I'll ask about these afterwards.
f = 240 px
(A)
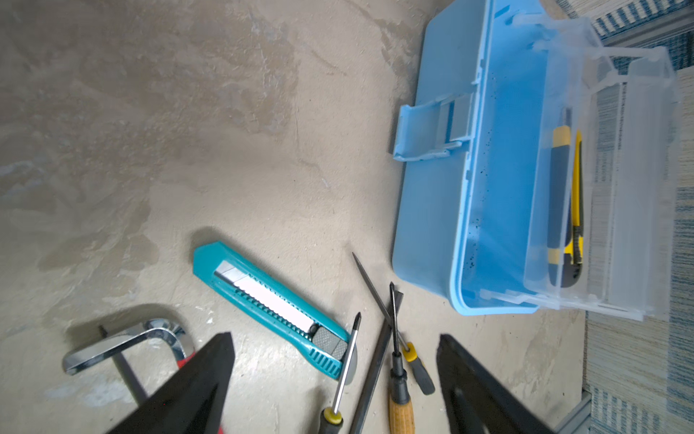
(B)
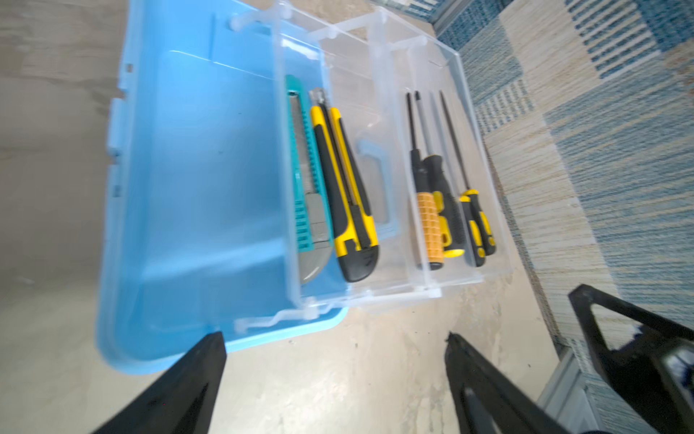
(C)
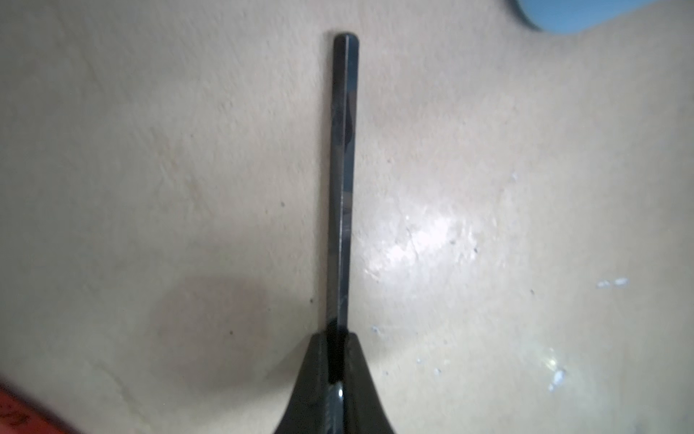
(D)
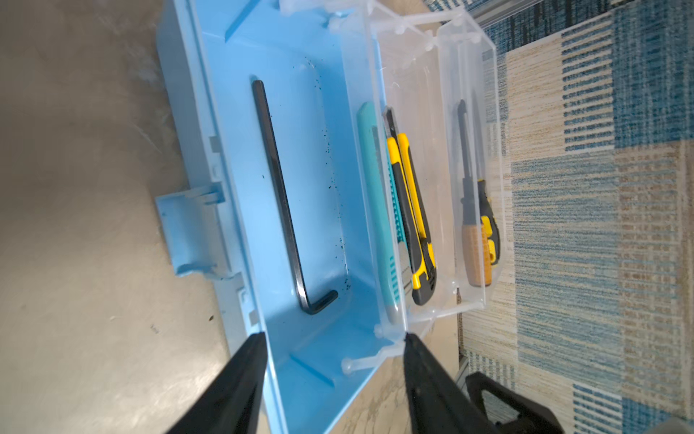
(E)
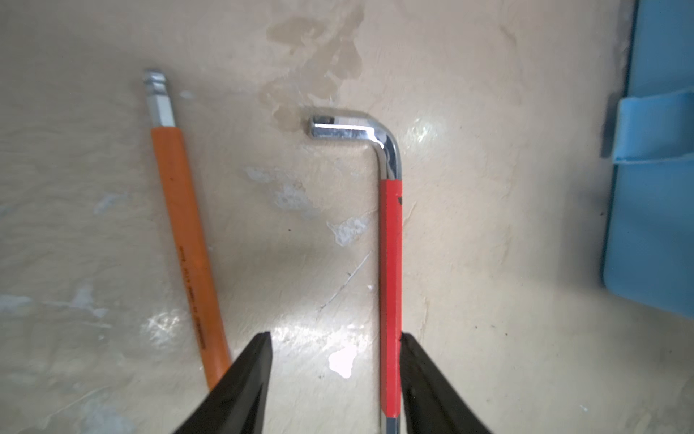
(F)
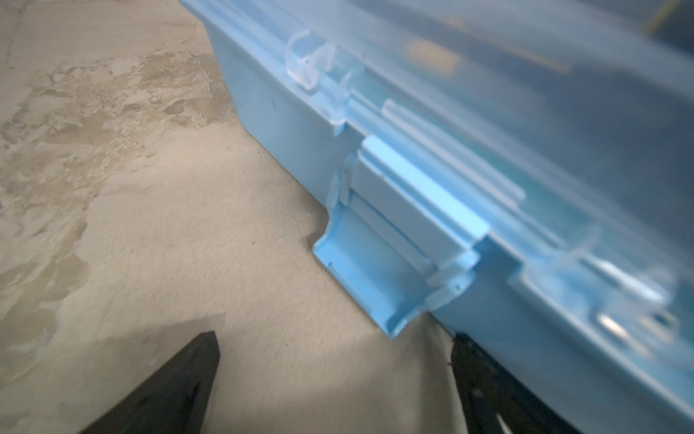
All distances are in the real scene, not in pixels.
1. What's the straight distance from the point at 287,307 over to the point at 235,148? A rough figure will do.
Roughly 0.09m
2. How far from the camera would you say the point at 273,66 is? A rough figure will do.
Roughly 0.08m
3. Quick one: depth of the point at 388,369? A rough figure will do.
Roughly 0.10m
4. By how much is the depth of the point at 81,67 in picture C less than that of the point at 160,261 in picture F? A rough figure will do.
0.04m
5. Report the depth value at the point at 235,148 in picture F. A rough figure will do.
Roughly 0.15m
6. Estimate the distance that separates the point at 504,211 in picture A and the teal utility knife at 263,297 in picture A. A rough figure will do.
Roughly 0.27m
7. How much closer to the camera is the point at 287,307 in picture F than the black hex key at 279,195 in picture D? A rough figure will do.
0.10m
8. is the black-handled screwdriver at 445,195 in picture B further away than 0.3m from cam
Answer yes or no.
No
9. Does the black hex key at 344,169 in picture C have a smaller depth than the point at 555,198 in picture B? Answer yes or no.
Yes
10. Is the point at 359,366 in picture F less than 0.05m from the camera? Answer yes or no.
No
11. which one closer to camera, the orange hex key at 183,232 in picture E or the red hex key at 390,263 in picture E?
The orange hex key
